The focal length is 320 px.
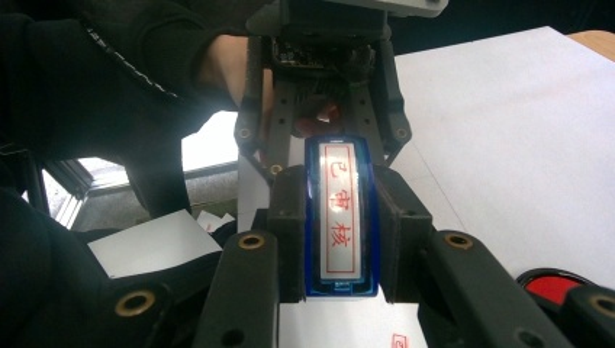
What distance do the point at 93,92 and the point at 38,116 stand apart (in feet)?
0.18

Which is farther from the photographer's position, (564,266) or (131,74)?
(131,74)

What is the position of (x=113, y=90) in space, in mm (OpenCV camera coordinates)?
(-175, -77, 285)

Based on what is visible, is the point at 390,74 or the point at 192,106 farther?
the point at 192,106

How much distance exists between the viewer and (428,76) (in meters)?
0.43

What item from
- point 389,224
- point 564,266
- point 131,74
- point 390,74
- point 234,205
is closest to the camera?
point 389,224

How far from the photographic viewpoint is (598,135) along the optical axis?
12.75 inches

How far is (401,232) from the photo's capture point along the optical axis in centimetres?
7.4

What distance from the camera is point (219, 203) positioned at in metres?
1.21

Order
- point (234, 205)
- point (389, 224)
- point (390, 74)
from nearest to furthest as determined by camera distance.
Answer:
point (389, 224), point (390, 74), point (234, 205)

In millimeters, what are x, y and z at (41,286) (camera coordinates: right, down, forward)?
(-219, 93, 258)

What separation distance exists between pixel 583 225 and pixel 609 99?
0.655 ft

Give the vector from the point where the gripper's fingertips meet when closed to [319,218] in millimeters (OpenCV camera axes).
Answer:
(-5, 3, -29)

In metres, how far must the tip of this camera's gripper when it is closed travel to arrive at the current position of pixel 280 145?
0.05

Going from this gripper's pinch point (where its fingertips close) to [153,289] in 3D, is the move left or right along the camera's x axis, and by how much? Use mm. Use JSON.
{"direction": "left", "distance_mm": 38}

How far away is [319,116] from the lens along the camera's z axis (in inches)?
7.26

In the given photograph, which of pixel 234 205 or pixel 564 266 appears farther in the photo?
pixel 234 205

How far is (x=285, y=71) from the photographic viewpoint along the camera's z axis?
0.515 feet

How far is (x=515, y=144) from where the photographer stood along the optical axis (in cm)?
33.0

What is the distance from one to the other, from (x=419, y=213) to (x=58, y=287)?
0.32 metres

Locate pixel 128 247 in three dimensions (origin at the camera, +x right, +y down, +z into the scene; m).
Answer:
(-0.183, 0.075, 0.322)

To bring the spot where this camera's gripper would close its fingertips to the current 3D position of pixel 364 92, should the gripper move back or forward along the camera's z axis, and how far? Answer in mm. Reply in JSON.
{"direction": "forward", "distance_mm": 48}

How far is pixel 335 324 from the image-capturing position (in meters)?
0.23

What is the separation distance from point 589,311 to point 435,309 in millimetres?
26

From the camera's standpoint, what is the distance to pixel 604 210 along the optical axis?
0.872ft

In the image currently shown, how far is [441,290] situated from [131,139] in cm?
32.9

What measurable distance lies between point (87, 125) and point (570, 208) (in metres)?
0.45
